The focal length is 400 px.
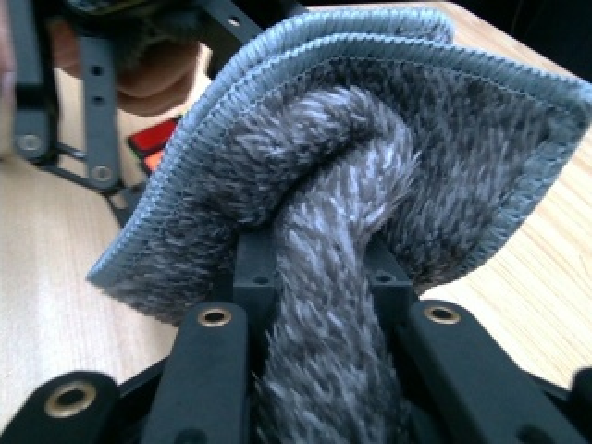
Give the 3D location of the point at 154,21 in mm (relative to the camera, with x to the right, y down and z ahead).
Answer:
(-49, -70, 135)

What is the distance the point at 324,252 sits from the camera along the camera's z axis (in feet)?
0.253

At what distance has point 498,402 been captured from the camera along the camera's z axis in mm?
52

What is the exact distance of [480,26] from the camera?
1.830ft

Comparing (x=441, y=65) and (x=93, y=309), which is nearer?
(x=441, y=65)

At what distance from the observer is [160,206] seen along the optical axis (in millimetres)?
85

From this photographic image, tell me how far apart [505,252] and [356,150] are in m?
0.235

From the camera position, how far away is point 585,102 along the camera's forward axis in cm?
7.5

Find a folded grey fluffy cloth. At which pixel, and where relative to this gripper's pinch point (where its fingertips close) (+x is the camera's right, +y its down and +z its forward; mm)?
(359, 174), offset (12, -16, -30)

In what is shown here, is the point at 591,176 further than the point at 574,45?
No

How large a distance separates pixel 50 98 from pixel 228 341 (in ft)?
0.345

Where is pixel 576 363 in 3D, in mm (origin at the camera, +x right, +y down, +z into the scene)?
(154, 78, 231)

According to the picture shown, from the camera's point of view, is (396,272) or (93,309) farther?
(93,309)

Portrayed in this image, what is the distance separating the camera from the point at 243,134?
0.261 ft

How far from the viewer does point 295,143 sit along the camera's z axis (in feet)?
0.263

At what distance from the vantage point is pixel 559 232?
0.991ft

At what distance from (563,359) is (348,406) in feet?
0.726

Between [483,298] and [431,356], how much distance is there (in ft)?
0.691
